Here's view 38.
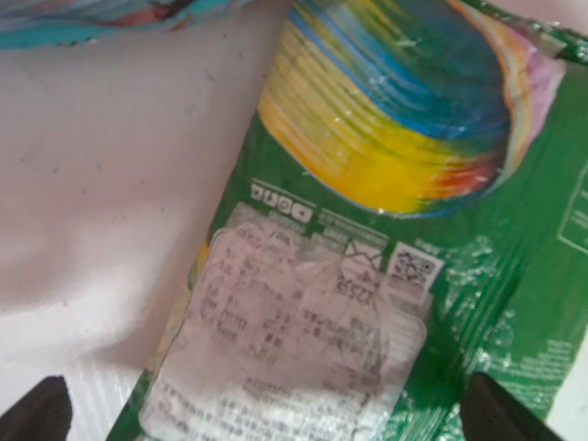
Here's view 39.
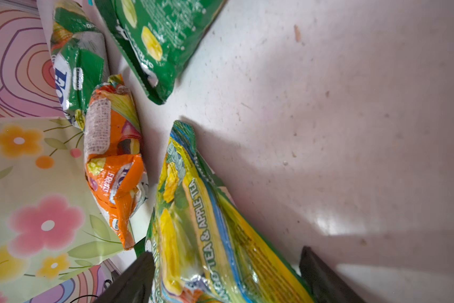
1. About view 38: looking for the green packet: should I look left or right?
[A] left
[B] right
B
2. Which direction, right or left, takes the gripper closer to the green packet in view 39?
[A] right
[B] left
B
